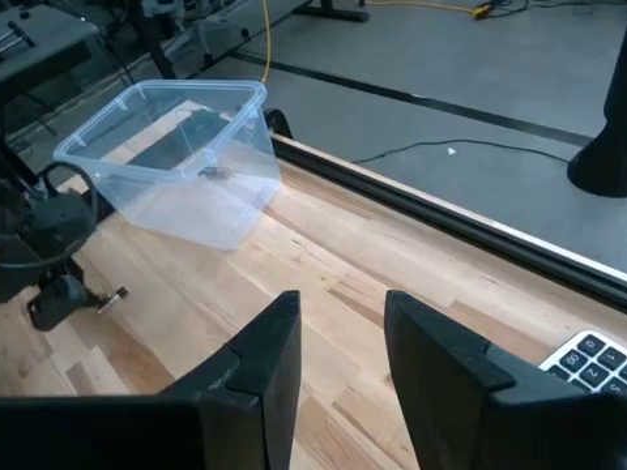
[request] What is the distance between the camera and point (440, 285), in metres? Tell me briefly.
[reply] It's 0.45 m away.
[request] What's the depth of point (51, 105) in this frame, in metres? Tell me briefly.
[reply] About 3.20 m from the camera.
[request] If you measured from the camera, would point (498, 209) or point (542, 58) be closer? Tell me briefly.
[reply] Point (498, 209), I think.
[request] Which has more distance from the camera: point (483, 144) or point (621, 92)? Tell me briefly.
[reply] Looks like point (483, 144).
[request] In this picture, how far from the camera is point (493, 116), in metres? Tell me briefly.
[reply] Its depth is about 2.02 m.
[request] Let me check the distance from point (498, 209) to point (51, 105). (in metres) Tell me briefly.
[reply] ~3.26 m
